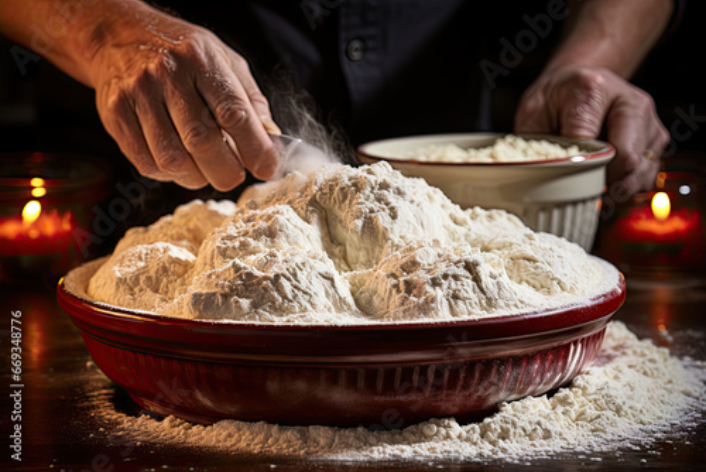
From one end to the other, the pile of flour at (x=346, y=256) is roughly 29.2 centimetres.
The overall length of the white bowl at (x=513, y=181) works out to 18.0 centimetres.
Between the white bowl at (x=513, y=181) and the pile of flour at (x=346, y=256), the nearer to the camera turns out to be the pile of flour.
